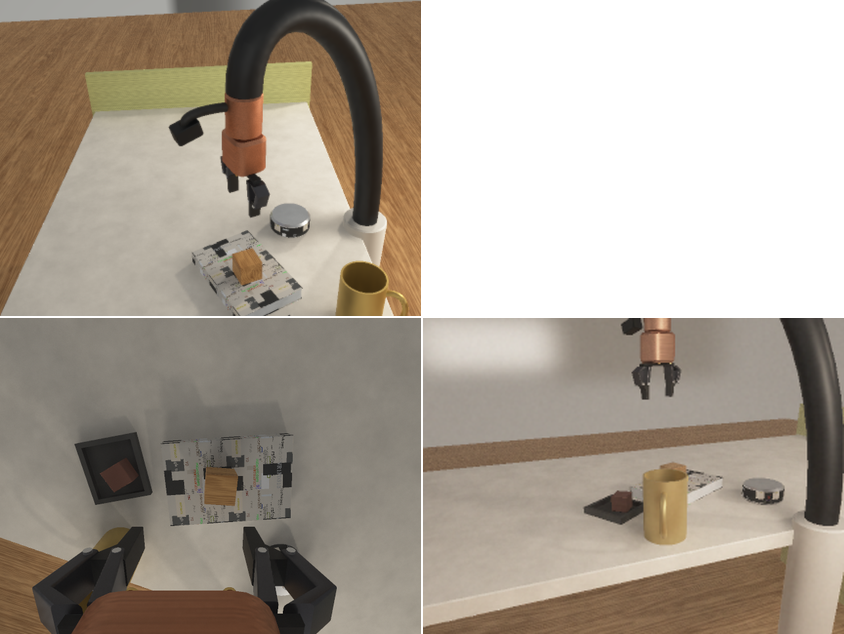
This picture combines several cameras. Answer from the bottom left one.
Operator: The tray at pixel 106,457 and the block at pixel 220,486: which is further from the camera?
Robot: tray
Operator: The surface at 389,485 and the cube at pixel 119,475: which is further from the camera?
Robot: surface at 389,485
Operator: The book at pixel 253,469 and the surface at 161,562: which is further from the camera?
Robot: surface at 161,562
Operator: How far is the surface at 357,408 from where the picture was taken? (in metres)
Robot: 0.347
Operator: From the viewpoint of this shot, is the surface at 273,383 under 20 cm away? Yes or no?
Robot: no
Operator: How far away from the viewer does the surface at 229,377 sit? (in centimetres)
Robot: 33.1
